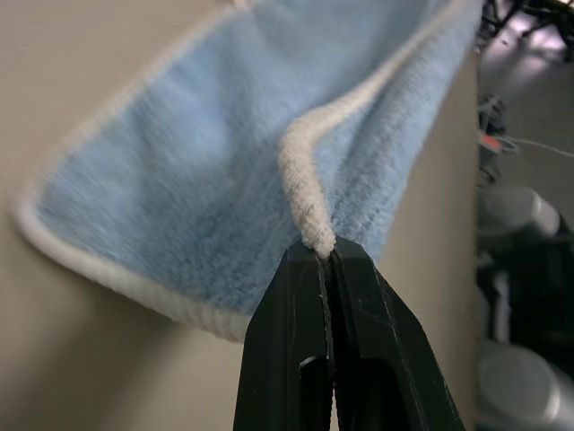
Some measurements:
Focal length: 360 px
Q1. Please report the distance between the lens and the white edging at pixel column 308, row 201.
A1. From where the picture was taken, the white edging at pixel column 308, row 201 is about 3.7 in away.

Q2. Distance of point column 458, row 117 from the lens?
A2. Point column 458, row 117 sits 11.6 in from the camera.

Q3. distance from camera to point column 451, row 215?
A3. The z-distance from the camera to point column 451, row 215 is 9.2 in.

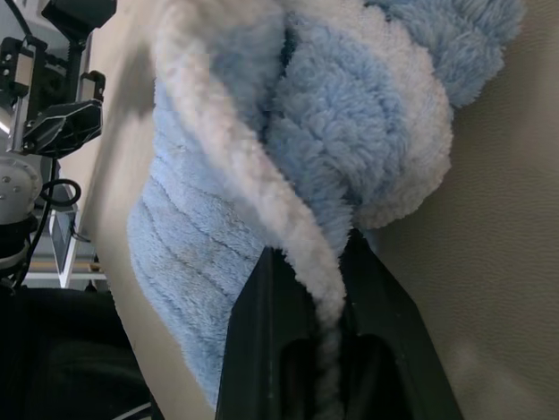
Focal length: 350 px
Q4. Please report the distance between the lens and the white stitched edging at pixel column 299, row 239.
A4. From where the picture was taken, the white stitched edging at pixel column 299, row 239 is about 2.4 in away.

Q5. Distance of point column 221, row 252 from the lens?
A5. Point column 221, row 252 sits 3.6 in from the camera.

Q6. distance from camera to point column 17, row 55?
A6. The z-distance from the camera to point column 17, row 55 is 8.9 in.

